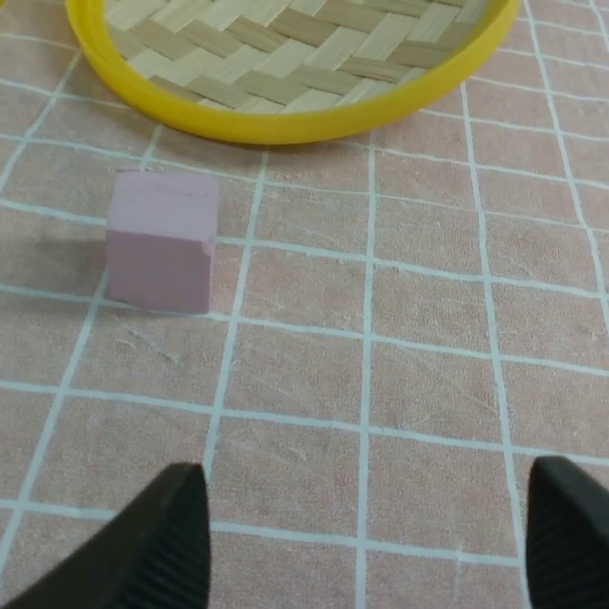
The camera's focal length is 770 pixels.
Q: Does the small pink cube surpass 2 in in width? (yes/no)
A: no
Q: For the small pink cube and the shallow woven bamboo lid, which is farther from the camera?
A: the shallow woven bamboo lid
